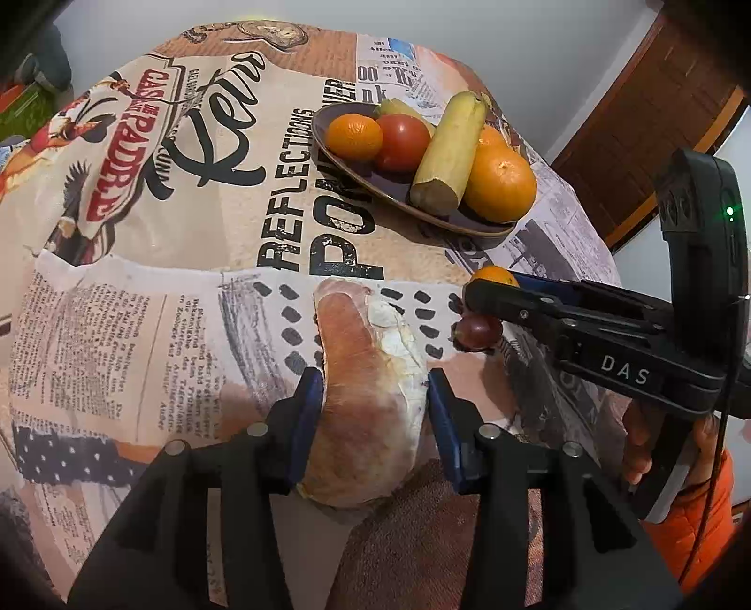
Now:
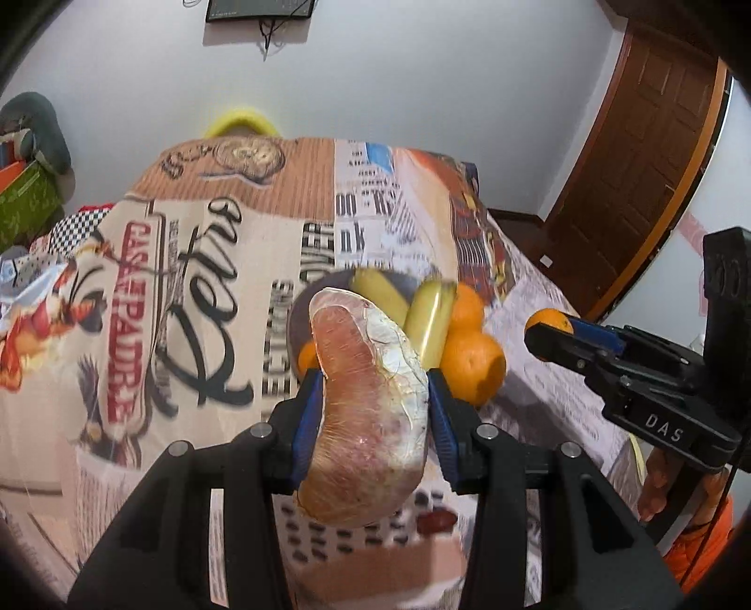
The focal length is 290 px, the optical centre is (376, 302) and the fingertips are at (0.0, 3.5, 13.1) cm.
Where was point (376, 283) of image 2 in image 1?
[400, 107]
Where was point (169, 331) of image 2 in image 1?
[181, 127]
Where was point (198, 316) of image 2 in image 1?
[214, 121]
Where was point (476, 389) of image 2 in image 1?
[509, 194]
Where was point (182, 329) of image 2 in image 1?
[194, 129]
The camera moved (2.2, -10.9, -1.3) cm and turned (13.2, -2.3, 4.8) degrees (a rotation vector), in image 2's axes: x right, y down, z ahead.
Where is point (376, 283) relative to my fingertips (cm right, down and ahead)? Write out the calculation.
In image 1: (400, 107)
Lens distortion: too large to triangulate
Depth by eye ≈ 27.4 cm
Right of the camera = (x − centre x) × depth ÷ focal length = (376 − 376) × 27.4 ÷ 290 = 0.0 cm
Down from the camera = (y − centre y) × depth ÷ focal length = (283 − 302) × 27.4 ÷ 290 = -1.8 cm
Offset = (right, down, depth) − fingertips = (0.0, -1.8, 27.4) − (0.0, 3.5, 13.1) = (0.0, -5.3, 14.3) cm
Is that point where the fingertips would close? no
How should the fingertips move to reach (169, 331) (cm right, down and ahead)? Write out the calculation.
In image 1: (181, 127)
Lens distortion: too large to triangulate
Depth by eye ≈ 20.1 cm
Right of the camera ≈ -17.8 cm
Down from the camera ≈ 2.5 cm
Offset = (right, down, depth) − fingertips = (-17.8, 2.5, 20.1) − (0.0, 3.5, 13.1) = (-17.8, -1.0, 7.0) cm
Is that point where the fingertips would close? no
